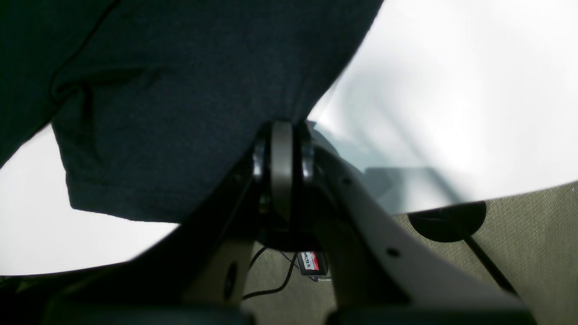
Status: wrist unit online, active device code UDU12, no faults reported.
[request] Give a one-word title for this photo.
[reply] Fabric
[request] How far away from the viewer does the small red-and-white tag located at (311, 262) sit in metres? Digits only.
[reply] 0.841
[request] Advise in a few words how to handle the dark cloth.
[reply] Grip an edge and lift gently
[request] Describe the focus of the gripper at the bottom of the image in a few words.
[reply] Blurry and out of focus
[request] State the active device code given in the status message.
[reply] The active device code is UDU12.
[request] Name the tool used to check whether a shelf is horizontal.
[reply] A spirit level
